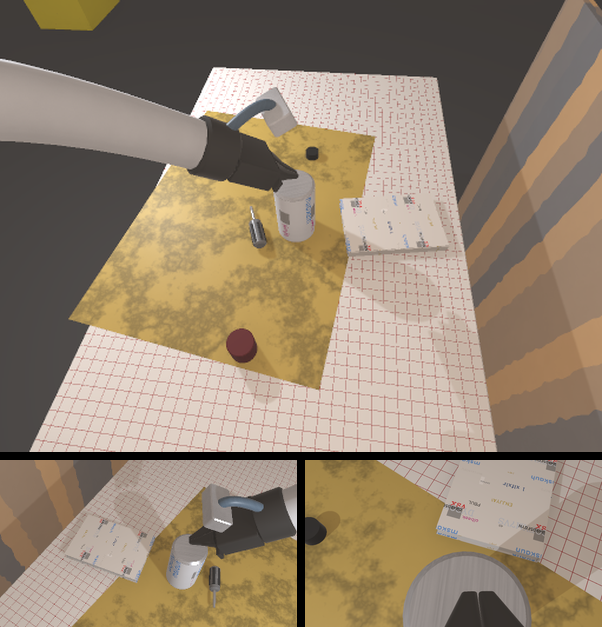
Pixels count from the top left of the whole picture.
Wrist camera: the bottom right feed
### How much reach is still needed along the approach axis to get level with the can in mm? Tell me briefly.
It's 22mm.

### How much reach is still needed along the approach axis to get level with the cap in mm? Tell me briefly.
It's 145mm.

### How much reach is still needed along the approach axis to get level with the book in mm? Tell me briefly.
It's 174mm.

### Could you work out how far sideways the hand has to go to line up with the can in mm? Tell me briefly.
From here, 8mm to the left.

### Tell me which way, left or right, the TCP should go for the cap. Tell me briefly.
Left, no doubt.

